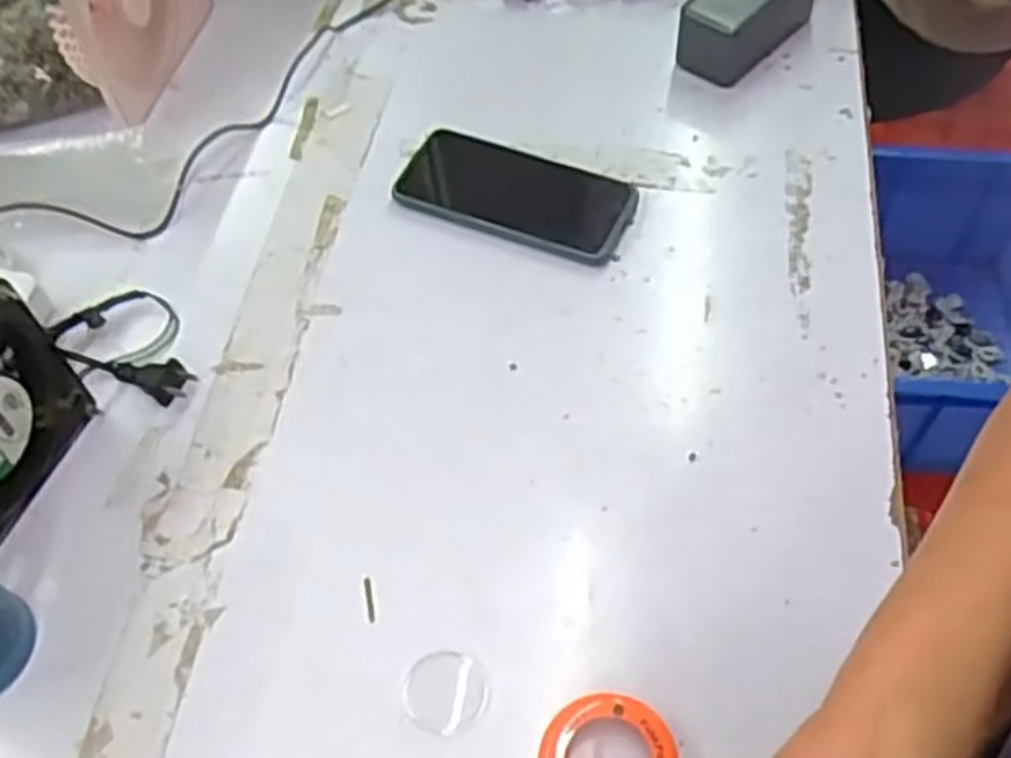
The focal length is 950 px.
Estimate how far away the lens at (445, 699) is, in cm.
47.7
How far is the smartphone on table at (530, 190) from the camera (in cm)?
65.4
